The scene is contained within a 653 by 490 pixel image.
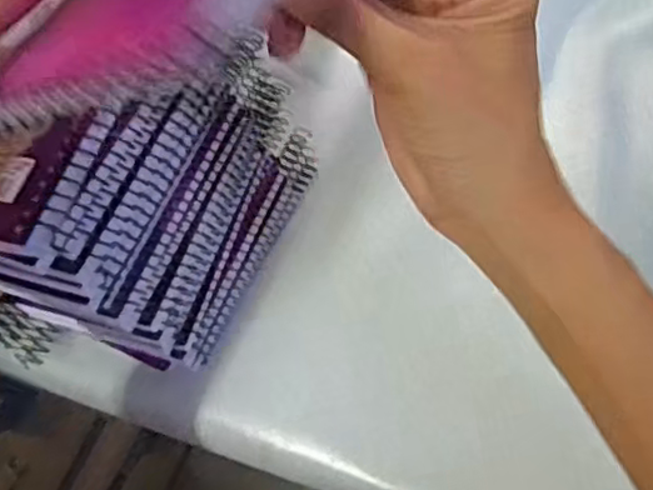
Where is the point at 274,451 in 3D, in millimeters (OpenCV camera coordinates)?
(-27, 121, 450)

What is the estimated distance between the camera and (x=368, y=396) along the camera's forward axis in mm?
456

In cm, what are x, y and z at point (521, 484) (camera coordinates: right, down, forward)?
(11.9, 14.5, 43.6)

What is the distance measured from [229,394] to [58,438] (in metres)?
0.385

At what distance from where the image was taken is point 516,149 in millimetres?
223

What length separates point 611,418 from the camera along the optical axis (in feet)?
0.879

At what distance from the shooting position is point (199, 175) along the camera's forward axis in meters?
0.394

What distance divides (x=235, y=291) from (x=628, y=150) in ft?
0.934

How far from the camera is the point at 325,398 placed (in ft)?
1.491

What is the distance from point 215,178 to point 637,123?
0.301 m

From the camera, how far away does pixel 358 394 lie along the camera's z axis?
456 millimetres

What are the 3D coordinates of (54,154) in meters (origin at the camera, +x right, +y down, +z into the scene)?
(-0.099, -0.035, 0.299)

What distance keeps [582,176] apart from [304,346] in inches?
8.62

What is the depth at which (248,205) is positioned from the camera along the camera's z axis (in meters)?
0.459

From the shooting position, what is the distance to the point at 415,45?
210 millimetres

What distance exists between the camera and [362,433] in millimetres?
449
